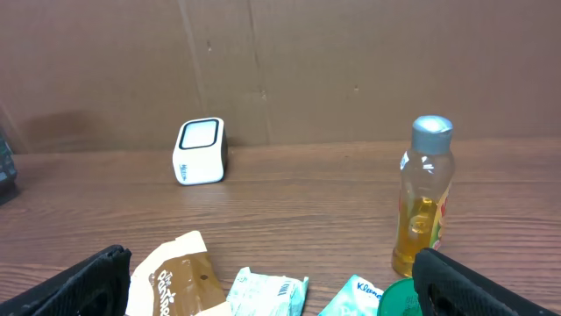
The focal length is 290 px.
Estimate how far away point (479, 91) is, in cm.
52.2
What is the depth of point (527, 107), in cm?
51.7
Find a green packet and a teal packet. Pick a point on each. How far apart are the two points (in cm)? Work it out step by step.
Green packet: at (264, 294), depth ~ 27.2 cm
Teal packet: at (355, 302), depth ~ 24.6 cm
Offset in the image plane ~ 8.1 cm
Depth offset = 27.2 - 24.6 = 2.6 cm
Total distance = sqrt(offset in the image plane**2 + depth offset**2) = sqrt(8.1**2 + 2.6**2) = 8.5 cm
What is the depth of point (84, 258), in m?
0.383
